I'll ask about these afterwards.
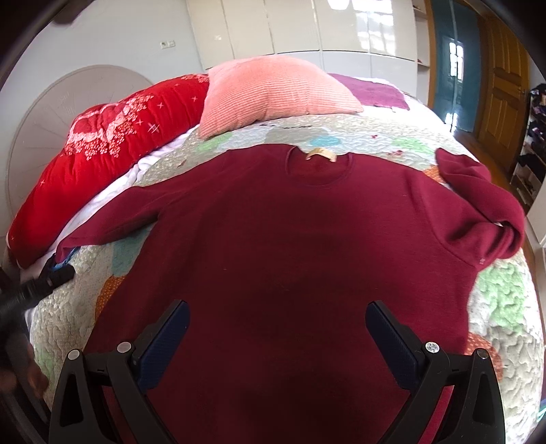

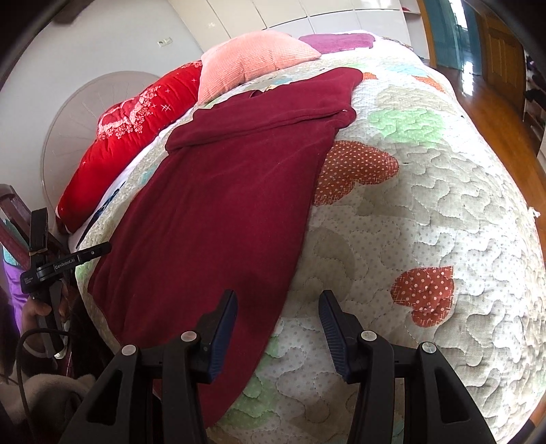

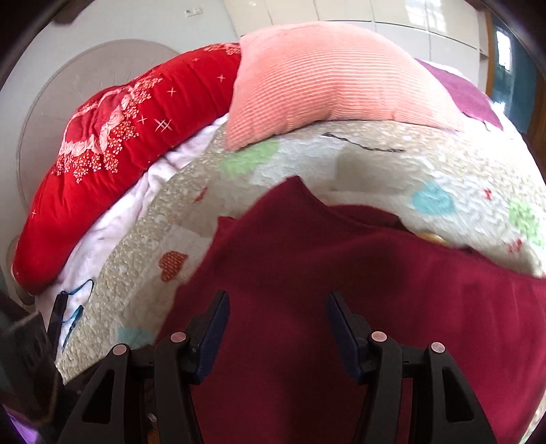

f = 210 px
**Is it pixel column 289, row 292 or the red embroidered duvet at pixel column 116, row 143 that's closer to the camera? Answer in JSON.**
{"estimate": "pixel column 289, row 292"}

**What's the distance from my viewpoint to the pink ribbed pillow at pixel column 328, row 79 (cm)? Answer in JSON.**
{"estimate_cm": 21.2}

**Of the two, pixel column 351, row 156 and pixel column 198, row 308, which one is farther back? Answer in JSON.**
{"estimate": "pixel column 351, row 156"}

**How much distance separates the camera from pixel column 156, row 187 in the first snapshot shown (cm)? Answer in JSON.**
{"estimate_cm": 31.5}

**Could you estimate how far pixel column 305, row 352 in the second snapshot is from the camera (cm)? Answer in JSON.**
{"estimate_cm": 11.1}

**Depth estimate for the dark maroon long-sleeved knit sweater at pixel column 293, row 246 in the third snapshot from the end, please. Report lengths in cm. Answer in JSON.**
{"estimate_cm": 19.5}

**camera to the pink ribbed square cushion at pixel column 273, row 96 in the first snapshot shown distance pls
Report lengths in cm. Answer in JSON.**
{"estimate_cm": 40.0}

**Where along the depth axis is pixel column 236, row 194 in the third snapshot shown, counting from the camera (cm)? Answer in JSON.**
{"estimate_cm": 26.0}

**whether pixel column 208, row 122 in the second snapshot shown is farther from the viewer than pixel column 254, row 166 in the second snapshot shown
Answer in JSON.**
{"estimate": true}

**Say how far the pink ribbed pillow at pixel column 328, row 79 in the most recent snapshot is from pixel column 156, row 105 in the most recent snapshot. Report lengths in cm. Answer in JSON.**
{"estimate_cm": 32.9}

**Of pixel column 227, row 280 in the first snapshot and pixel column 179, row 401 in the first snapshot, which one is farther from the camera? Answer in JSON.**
{"estimate": "pixel column 227, row 280 in the first snapshot"}

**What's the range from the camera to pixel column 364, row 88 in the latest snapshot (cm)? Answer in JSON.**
{"estimate_cm": 21.4}

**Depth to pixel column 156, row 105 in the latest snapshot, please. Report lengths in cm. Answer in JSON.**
{"estimate_cm": 30.7}

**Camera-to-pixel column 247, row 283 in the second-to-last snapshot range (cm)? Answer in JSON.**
{"estimate_cm": 14.2}

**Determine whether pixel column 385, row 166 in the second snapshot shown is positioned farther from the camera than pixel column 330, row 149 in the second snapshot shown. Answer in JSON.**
{"estimate": false}

